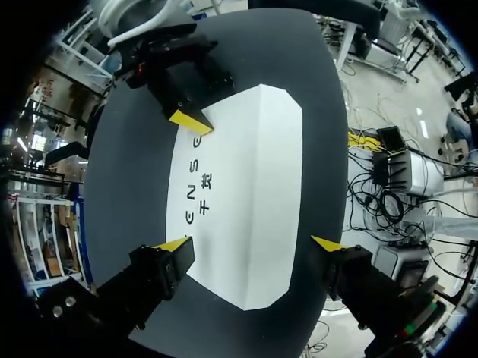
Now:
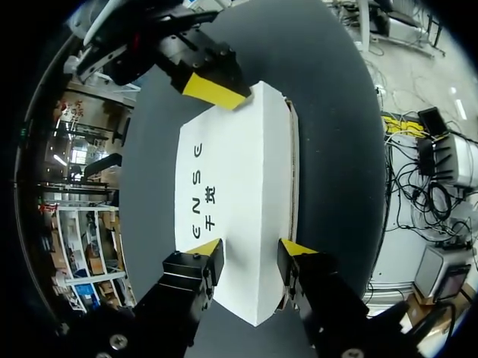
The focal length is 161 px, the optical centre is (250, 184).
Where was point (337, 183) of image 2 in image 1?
[313, 182]
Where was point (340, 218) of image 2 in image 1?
[315, 208]
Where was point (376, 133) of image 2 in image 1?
[344, 148]
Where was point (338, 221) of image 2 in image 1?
[314, 211]
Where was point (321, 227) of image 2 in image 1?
[301, 215]
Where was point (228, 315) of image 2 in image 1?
[215, 305]
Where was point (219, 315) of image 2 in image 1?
[204, 307]
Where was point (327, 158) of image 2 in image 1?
[307, 164]
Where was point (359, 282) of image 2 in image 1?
hidden
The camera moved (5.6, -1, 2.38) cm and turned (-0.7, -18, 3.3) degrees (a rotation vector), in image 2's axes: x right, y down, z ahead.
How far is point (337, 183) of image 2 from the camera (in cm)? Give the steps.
In image 1: (313, 182)
Lens distortion: too large to triangulate
Estimated depth ≈ 14.1 cm
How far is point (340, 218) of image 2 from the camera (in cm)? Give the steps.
In image 1: (315, 208)
Lens distortion: too large to triangulate
Estimated depth ≈ 13.7 cm
